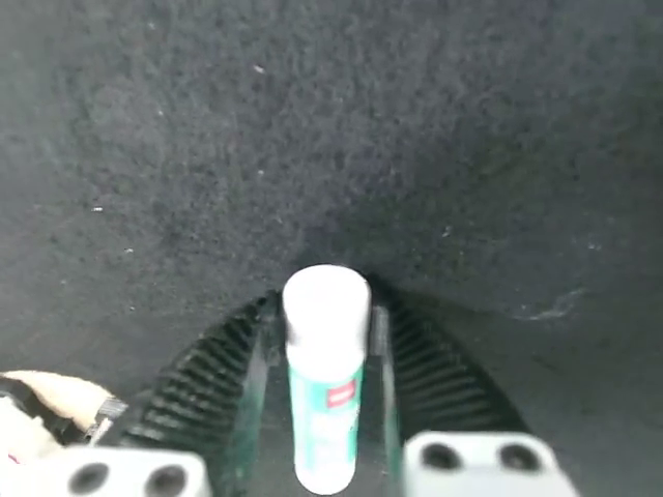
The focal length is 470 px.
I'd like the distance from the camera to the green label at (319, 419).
That's 138 millimeters.
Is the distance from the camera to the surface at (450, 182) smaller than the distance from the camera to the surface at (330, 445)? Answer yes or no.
yes
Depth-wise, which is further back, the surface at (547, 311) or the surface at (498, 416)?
It's the surface at (547, 311).
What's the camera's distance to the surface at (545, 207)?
The surface at (545, 207) sits about 96 millimeters away.
